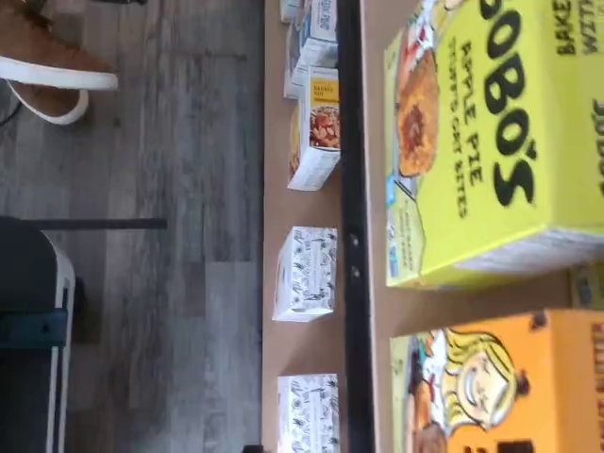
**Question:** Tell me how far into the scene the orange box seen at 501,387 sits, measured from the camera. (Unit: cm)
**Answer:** 19.6

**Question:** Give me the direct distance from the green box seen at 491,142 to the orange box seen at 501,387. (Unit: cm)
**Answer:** 9.4

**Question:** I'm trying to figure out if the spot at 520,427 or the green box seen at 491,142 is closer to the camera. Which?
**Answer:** spot at 520,427

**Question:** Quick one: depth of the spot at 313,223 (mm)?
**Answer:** 1019

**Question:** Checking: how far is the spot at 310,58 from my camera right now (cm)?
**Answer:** 93.7

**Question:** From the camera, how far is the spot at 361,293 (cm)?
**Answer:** 35.1

